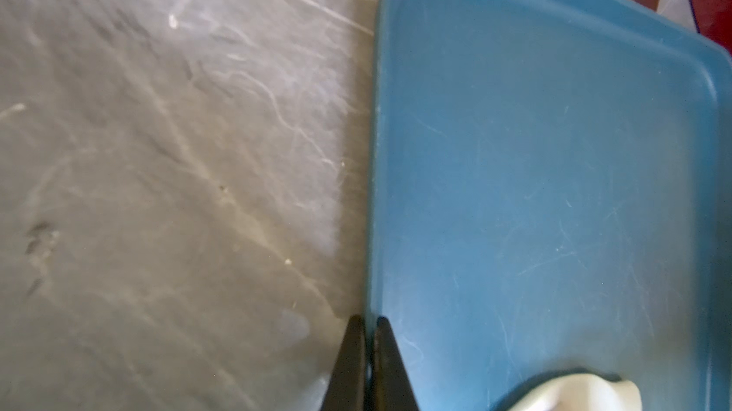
The blue tray @ x=557, y=118: still ahead of the fingertips after they advance 0.04 metres in the direction they face? Yes or no?
=> yes
Need to align with the blue tray @ x=557, y=118: what's my horizontal and vertical correction in m?
=> right 0.091 metres, up 0.045 metres
